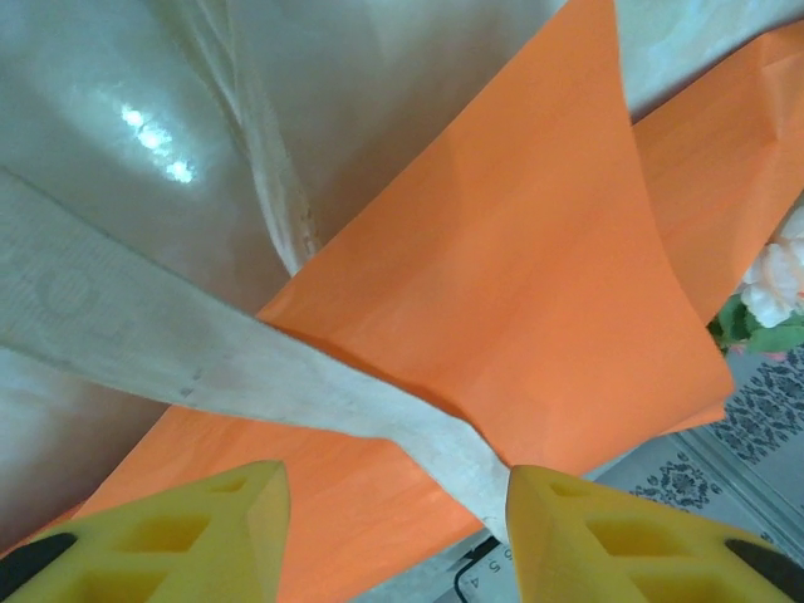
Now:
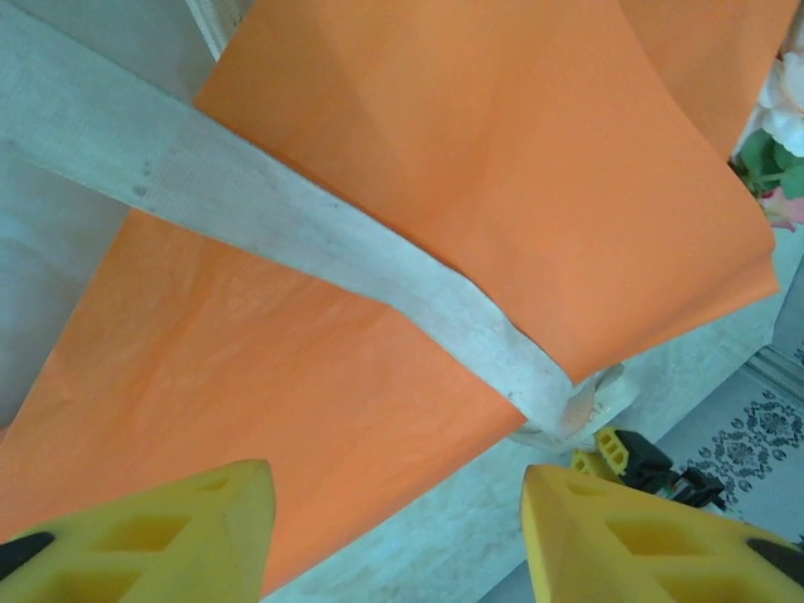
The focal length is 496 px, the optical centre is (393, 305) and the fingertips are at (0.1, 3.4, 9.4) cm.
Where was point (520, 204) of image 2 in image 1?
[528, 362]
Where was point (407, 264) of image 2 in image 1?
[416, 413]
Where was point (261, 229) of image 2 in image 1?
[293, 402]
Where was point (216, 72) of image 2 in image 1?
[286, 289]
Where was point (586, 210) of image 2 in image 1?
[582, 364]
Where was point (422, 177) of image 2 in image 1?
[447, 346]
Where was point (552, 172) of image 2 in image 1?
[560, 336]
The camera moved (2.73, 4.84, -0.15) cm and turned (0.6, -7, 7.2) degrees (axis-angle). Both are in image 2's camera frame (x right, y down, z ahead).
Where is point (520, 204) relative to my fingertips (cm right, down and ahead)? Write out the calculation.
Match in image 1: (528, 362)
Lens distortion: small
Corrected for the turn = (528, 362) rotated by (-0.6, 7, -7.2) degrees = (603, 348)
Disparity in y = 348 - 204 = 144 px
Pixels from centre = 348 - 305 = 43 px
Depth = (focal length × move down - pixels from centre × move ahead) / disparity = (496 × 4.84 - 43 × (-0.15)) / 144 = (2400.64 - (-6.45)) / 144 = 2407.09 / 144 = 16.7 cm
Right of the camera = (x - centre x) × depth / focal length = (520 - 393) × 16.7 / 496 = 4.3 cm
Down from the camera = (y - centre y) × depth / focal length = (204 - 305) × 16.7 / 496 = -3.4 cm
Offset = (right, down, depth) - fingertips = (4.3, -3.4, 16.7) - (0.1, 3.4, 9.4) = (4.2, -6.8, 7.3) cm
If I closed now, would that point be between the fingertips? no
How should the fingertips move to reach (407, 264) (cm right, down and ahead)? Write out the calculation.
Match in image 1: (416, 413)
Lens distortion: small
Corrected for the turn = (416, 413) rotated by (-0.6, 7, -7.2) degrees = (491, 412)
Disparity in y = 412 - 264 = 148 px
Pixels from centre = 412 - 305 = 107 px
Depth = (focal length × move down - pixels from centre × move ahead) / disparity = (496 × 4.84 - 107 × (-0.15)) / 148 = (2400.64 - (-16.05)) / 148 = 2416.69 / 148 = 16.3 cm
Right of the camera = (x - centre x) × depth / focal length = (407 - 393) × 16.3 / 496 = 0.5 cm
Down from the camera = (y - centre y) × depth / focal length = (264 - 305) × 16.3 / 496 = -1.3 cm
Offset = (right, down, depth) - fingertips = (0.5, -1.3, 16.3) - (0.1, 3.4, 9.4) = (0.4, -4.7, 6.9) cm
If I closed now, would that point be between the fingertips? no
